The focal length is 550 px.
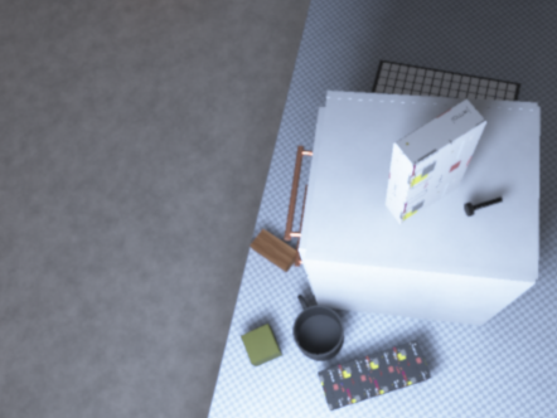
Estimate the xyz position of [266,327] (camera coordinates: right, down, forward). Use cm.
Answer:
(-2.2, 22.0, 99.1)

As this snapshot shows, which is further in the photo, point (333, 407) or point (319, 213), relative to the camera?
point (333, 407)

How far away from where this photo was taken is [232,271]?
204.3cm

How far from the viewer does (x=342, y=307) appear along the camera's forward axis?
102.5cm

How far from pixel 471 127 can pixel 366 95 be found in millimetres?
266

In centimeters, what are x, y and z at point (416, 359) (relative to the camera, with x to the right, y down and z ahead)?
(24.1, 26.2, 92.6)

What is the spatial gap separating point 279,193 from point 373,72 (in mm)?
350

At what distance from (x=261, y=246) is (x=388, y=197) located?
0.40 metres

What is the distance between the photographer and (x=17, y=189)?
230.2 cm

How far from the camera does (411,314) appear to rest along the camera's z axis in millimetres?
989

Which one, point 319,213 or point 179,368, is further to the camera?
point 179,368

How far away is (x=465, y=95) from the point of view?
1.16 meters

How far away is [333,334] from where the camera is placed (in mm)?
1022

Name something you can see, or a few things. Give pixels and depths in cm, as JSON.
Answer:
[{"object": "cube", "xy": [261, 345], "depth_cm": 97.9}, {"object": "box", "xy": [432, 160], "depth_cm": 61.3}, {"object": "mug", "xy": [318, 331], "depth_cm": 102.7}]

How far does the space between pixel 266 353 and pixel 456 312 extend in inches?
13.56

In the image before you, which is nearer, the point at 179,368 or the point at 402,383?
the point at 402,383

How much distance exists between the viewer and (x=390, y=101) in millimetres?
833

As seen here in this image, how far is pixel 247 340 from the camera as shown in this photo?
3.236 ft
